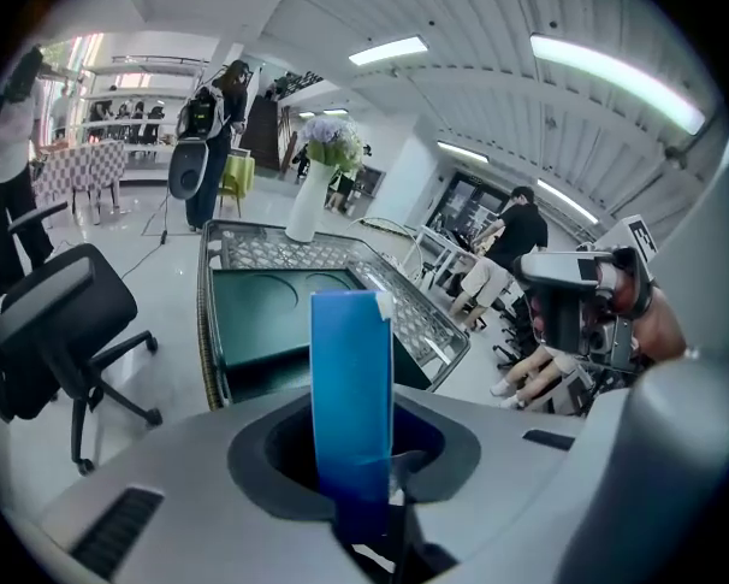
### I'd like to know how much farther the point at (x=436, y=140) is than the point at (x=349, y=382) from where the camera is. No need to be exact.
3.38 m

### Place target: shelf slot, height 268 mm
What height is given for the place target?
268 mm

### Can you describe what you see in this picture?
A blue box stands upright at the gripper in front of a basket-like tray with a dark green item and a white vase of flowers, in a bright white room with people and office chairs.

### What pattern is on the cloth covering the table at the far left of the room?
A checkered pattern

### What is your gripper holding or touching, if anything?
It appears to be holding an upright blue box.

